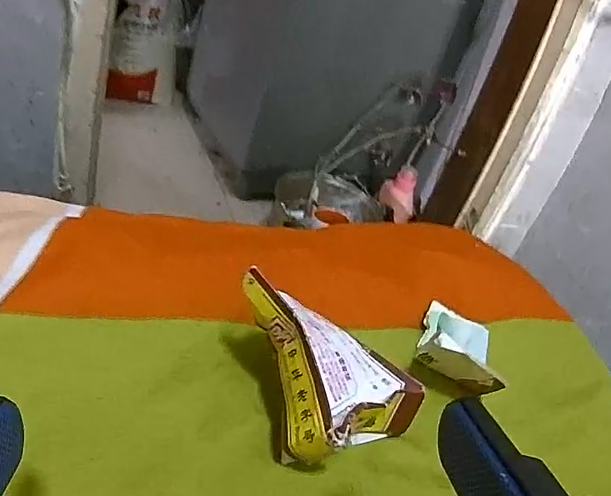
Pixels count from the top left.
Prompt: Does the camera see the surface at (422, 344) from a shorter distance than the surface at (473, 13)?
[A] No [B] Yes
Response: B

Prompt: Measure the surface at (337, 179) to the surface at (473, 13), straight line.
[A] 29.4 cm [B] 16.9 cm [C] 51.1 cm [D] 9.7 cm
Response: C

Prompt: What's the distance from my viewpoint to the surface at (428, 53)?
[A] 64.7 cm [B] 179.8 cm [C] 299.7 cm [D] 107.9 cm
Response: D

